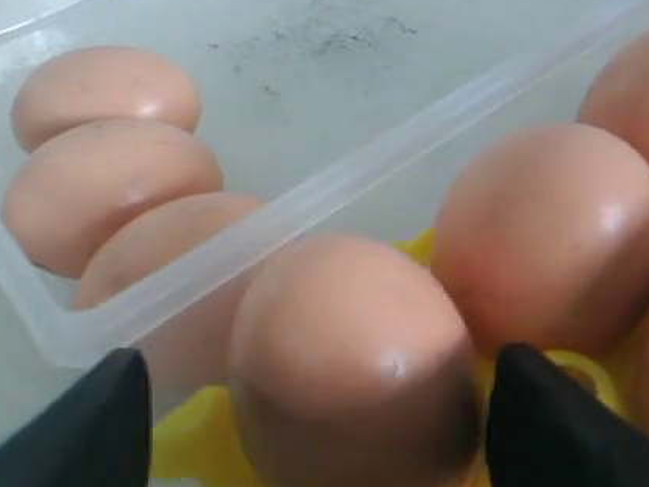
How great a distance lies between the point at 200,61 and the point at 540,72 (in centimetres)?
16.4

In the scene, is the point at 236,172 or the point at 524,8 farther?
the point at 524,8

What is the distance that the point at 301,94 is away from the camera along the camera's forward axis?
283 mm

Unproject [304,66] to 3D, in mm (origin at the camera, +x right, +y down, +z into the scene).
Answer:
(-8, -69, 297)

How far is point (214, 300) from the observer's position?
0.496 ft

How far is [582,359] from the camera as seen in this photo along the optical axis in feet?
0.419

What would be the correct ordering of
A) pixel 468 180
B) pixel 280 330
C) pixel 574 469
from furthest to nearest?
pixel 468 180 → pixel 280 330 → pixel 574 469

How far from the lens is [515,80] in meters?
0.179

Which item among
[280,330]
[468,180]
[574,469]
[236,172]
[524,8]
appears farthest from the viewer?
[524,8]

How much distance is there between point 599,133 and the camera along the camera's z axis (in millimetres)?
138

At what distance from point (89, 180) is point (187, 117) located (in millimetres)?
59

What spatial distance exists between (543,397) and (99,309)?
3.16 inches

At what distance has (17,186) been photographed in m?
0.201

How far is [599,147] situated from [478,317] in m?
0.036

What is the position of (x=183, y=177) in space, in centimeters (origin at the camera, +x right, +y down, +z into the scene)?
(-3.7, -1.8, 20.3)

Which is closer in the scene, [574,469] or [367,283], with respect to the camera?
[574,469]

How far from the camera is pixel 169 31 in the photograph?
1.083 ft

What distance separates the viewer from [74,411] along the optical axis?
0.096m

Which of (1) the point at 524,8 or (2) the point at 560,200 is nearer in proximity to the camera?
(2) the point at 560,200

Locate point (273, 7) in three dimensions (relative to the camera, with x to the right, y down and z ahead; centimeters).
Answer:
(-2.3, -10.5, 33.8)

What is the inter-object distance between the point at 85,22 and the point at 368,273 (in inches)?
10.86

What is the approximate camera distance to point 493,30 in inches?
11.90

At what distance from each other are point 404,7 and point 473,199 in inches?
8.19
